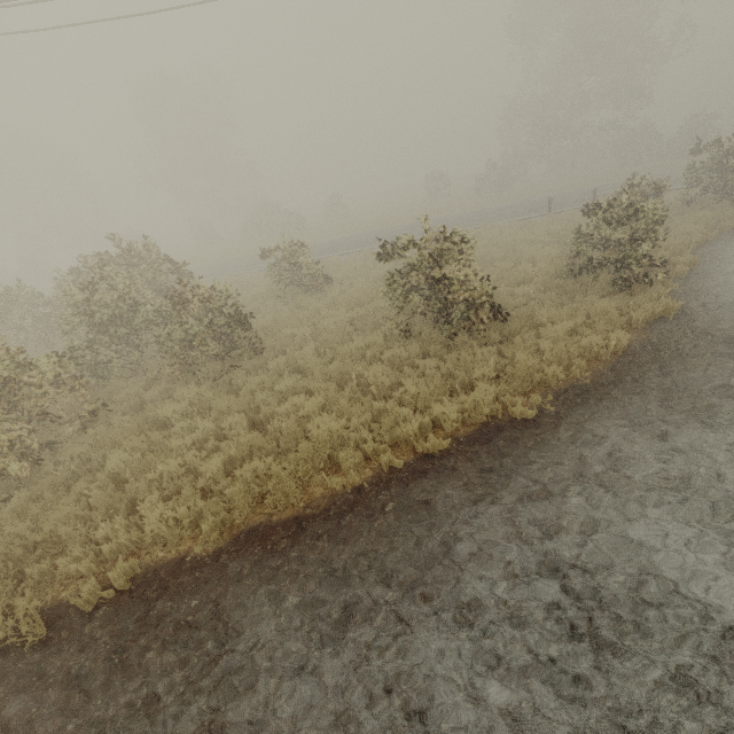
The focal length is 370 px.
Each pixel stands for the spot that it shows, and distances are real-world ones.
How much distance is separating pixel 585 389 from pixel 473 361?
2.11 m

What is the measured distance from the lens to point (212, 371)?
34.1 ft

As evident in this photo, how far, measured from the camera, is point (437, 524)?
4969mm

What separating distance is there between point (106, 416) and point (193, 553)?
17.7ft

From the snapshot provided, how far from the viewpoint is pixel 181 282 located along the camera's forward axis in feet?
29.8

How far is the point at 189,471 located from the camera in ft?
22.2

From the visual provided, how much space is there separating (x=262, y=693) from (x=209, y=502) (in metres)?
2.74

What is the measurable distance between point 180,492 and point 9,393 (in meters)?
4.16

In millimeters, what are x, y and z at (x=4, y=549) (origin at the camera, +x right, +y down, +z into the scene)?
(-5015, 2527, 5070)

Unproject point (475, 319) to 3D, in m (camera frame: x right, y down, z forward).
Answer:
(2.54, -1.12, 8.61)

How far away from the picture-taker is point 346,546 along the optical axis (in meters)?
4.92

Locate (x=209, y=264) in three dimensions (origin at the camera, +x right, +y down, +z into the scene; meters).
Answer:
(-11.93, -7.77, 27.77)

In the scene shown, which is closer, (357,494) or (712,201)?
(357,494)

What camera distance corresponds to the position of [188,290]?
959 centimetres

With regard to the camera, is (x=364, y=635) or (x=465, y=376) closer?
(x=364, y=635)

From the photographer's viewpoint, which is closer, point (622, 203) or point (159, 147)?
point (622, 203)

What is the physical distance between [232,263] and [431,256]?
70.7ft

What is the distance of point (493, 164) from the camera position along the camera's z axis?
3356cm

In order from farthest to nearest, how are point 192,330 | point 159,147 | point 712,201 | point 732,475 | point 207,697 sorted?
point 159,147, point 712,201, point 192,330, point 732,475, point 207,697

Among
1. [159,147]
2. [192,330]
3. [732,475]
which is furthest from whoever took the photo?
[159,147]
